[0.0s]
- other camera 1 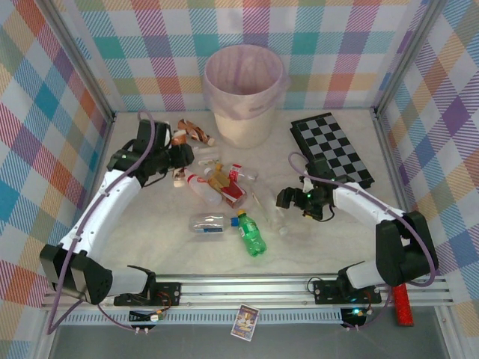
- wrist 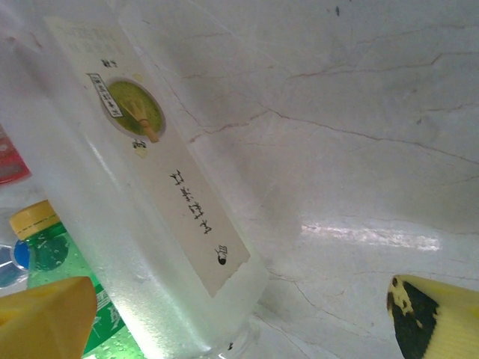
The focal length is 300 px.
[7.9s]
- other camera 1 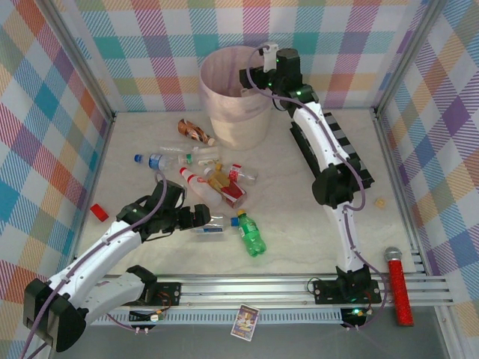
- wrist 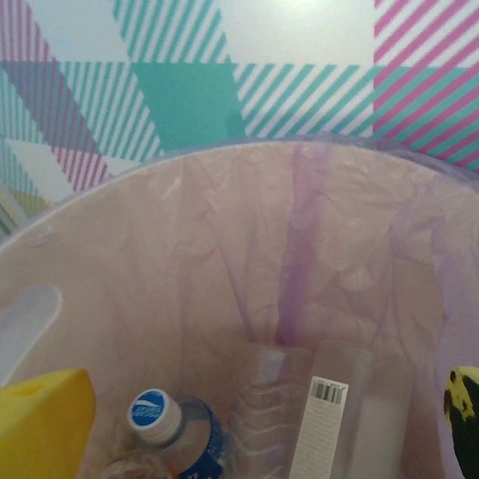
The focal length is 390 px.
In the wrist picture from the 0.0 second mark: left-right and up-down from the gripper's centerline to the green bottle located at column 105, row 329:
Left 8.1cm, down 8.6cm
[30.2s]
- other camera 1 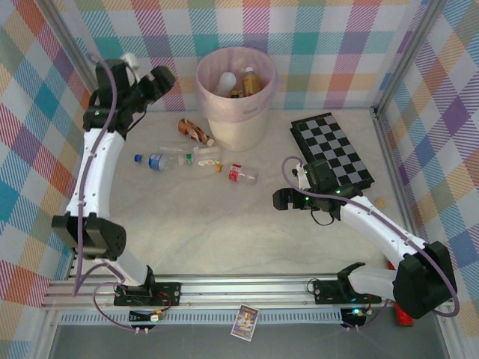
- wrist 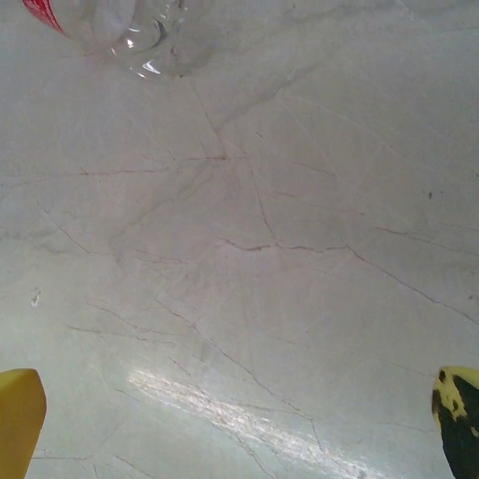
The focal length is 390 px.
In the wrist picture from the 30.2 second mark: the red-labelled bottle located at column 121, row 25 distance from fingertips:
17.6cm
